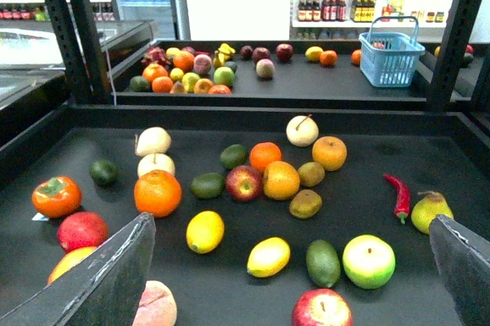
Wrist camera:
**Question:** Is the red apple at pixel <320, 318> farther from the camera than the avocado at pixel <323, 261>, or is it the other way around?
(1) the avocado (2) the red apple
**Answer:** 1

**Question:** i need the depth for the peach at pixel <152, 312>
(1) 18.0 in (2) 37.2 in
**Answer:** 1

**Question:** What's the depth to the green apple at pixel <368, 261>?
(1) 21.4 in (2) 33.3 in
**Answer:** 1

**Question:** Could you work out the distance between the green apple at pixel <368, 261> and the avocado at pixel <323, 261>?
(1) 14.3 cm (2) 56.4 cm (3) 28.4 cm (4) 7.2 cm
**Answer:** 4

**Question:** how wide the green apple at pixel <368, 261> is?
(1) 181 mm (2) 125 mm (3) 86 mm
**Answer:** 3

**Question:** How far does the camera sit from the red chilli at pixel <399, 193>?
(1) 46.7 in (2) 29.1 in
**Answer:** 2

